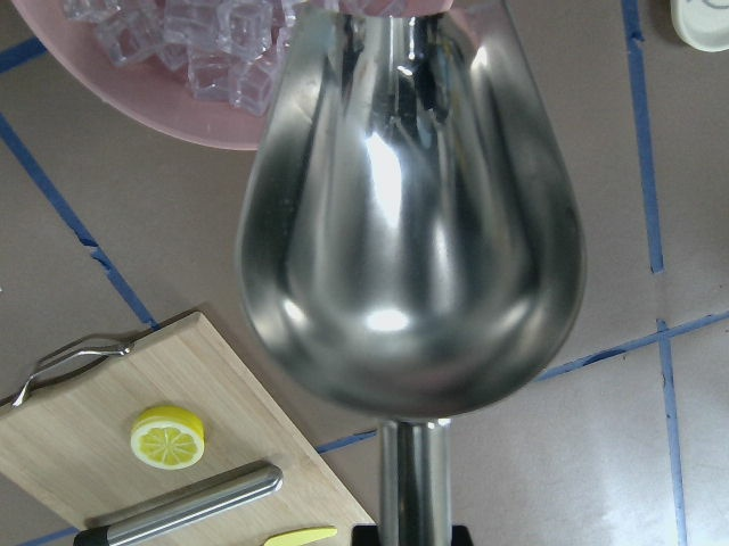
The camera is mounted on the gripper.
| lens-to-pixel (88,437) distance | 449 mm. |
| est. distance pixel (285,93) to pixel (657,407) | 539 mm. |
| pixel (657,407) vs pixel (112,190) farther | Pixel (657,407). |
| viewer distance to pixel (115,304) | 406 mm. |
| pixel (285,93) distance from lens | 113 mm. |
